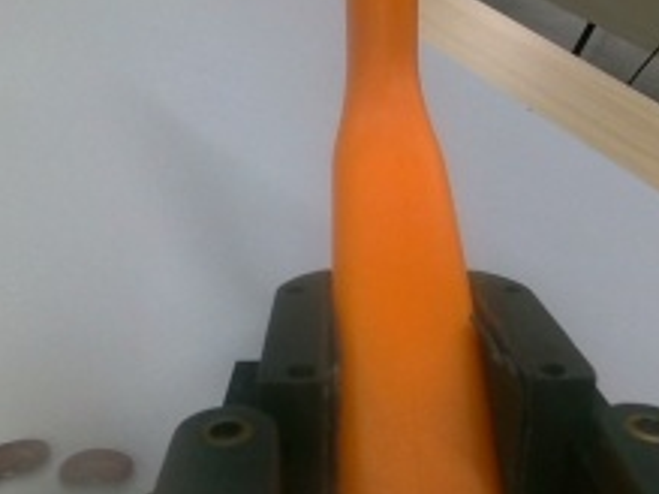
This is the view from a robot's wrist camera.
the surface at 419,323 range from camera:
84mm.
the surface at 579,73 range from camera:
342mm.
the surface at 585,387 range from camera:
72mm.
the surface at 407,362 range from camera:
82mm.
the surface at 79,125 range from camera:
225mm.
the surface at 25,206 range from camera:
195mm.
